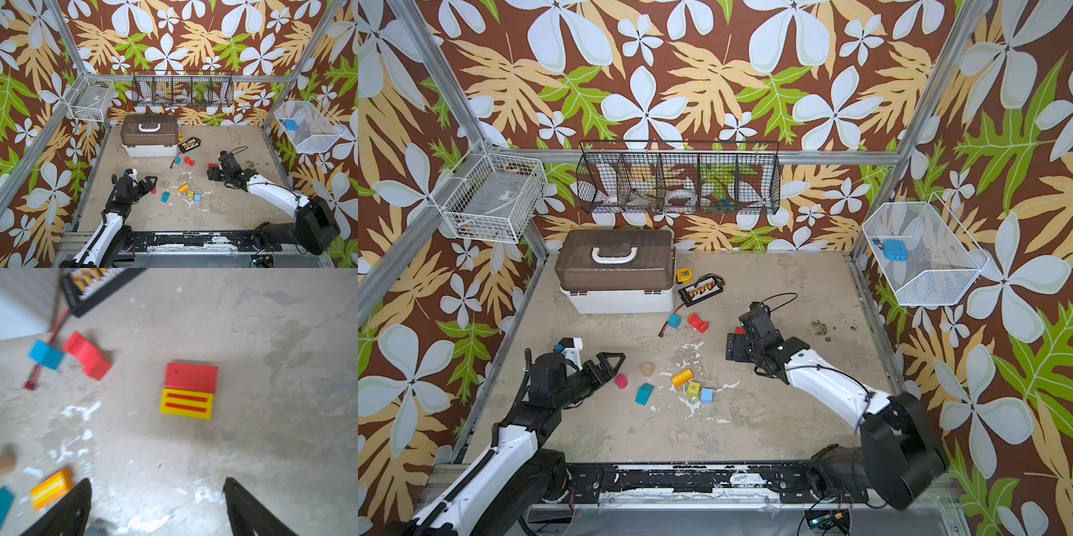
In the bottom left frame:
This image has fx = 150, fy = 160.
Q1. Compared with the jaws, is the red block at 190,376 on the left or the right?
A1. right

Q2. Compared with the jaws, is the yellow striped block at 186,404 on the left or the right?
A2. right

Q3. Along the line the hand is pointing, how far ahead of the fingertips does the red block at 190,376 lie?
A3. about 0.109 m

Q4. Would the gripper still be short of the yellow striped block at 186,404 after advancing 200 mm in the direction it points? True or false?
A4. false

